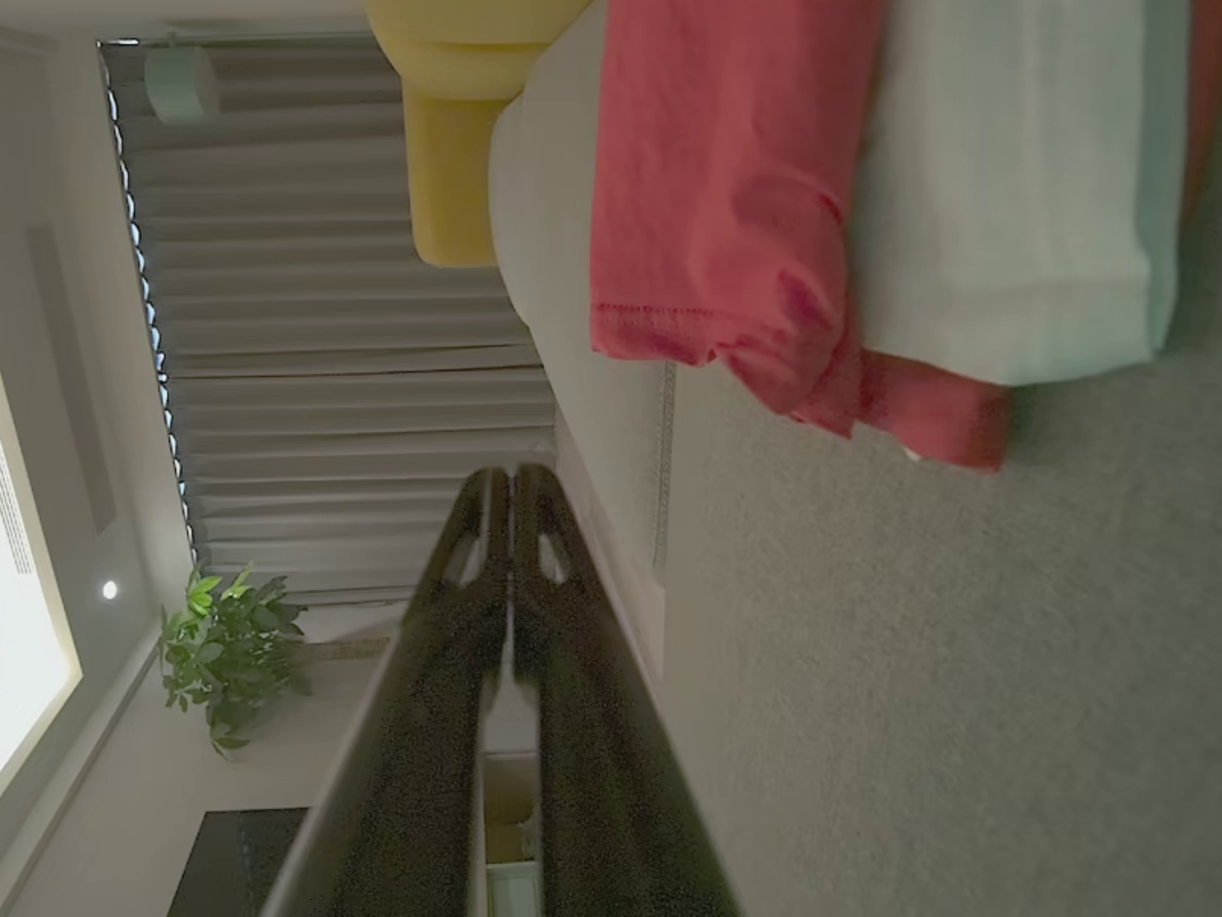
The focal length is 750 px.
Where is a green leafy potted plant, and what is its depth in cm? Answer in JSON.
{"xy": [231, 650], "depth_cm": 338.1}
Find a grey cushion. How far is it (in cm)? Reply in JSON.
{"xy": [1052, 657], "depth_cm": 14.3}
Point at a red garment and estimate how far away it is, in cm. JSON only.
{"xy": [731, 126], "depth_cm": 16.3}
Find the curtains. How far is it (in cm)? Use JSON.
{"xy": [319, 324], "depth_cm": 375.6}
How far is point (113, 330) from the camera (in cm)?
368.9
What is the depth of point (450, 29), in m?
1.27
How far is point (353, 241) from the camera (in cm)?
361.7
